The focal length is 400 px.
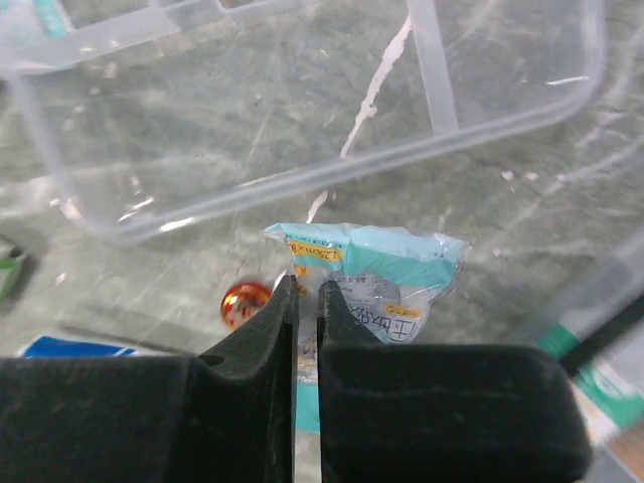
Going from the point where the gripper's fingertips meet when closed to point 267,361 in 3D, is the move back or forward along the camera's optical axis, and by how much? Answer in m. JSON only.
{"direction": "back", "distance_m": 0.074}

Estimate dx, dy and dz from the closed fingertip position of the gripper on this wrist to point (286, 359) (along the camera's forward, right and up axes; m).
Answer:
(-0.045, -0.008, -0.015)

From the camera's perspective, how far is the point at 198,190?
173mm

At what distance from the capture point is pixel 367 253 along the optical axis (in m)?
0.150

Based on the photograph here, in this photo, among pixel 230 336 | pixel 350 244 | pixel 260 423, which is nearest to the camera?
pixel 260 423

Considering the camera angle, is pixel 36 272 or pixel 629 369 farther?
pixel 36 272

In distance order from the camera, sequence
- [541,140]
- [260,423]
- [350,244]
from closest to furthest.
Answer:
[260,423] → [350,244] → [541,140]

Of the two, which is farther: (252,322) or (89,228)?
(89,228)

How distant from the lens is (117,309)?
0.188 meters

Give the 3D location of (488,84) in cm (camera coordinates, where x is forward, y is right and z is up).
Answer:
(16.3, 6.6, 6.4)

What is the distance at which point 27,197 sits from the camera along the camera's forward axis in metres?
0.173

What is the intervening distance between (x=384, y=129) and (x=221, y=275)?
0.322ft

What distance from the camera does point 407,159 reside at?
0.170 m

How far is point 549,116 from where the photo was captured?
166mm

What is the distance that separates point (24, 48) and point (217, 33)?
0.244 ft

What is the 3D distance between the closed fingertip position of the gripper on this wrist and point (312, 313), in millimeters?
13

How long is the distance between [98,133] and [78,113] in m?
0.011

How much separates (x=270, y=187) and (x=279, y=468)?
0.369 feet

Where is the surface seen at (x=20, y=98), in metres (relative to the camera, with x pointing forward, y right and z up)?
(0.162, -0.128, 0.058)

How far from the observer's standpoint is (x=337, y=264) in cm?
14.9

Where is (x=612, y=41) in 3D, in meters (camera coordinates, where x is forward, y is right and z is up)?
(0.159, 0.115, 0.080)

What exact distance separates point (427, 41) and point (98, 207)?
15.8cm

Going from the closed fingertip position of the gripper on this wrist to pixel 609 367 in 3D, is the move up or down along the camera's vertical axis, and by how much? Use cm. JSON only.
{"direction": "down", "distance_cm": 3.3}

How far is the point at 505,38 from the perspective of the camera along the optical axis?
0.158 m

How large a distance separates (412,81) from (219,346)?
0.131 meters

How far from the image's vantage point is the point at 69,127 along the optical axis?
0.543 ft

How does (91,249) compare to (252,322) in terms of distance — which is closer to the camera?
(252,322)
